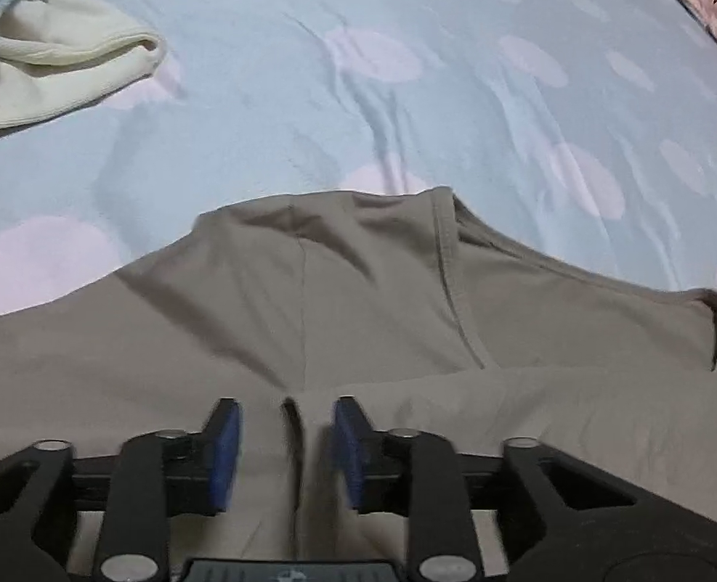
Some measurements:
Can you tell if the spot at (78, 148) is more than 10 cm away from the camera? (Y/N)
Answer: Y
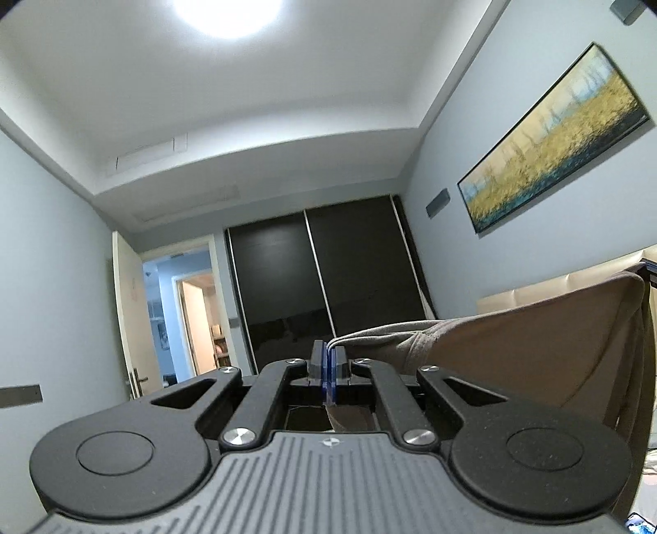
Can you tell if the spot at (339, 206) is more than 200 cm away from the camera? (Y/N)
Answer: Y
